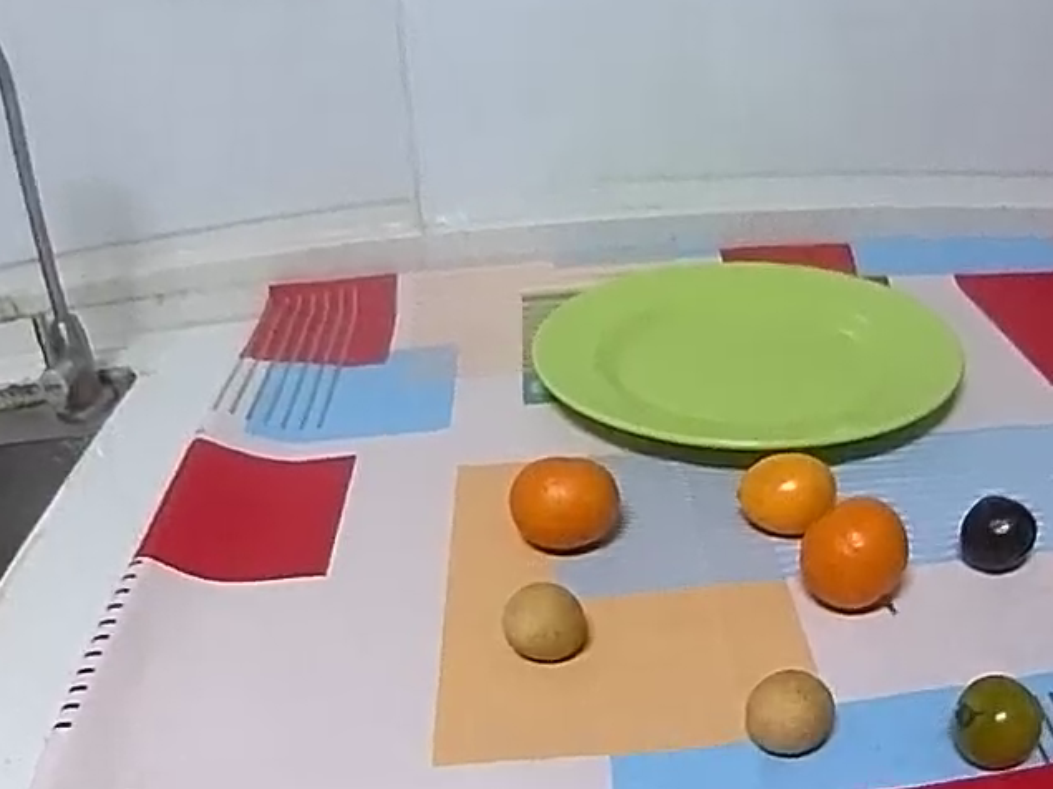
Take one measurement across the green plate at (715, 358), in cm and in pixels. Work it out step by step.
True span ≈ 21.5 cm
Edge pixels: (534, 358), (962, 358)
Span in pixels = 962 − 534 = 428 px
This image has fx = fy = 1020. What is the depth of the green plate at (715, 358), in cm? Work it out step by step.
Distance from the camera = focal length × true span / span in pixels = 1020 × 21.5 / 428 = 51.2 cm
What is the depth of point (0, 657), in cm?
35.3
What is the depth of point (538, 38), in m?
0.57
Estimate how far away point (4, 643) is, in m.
0.36
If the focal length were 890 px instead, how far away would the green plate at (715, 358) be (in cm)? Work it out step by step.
Distance from the camera = focal length × true span / span in pixels = 890 × 21.5 / 428 = 44.7 cm
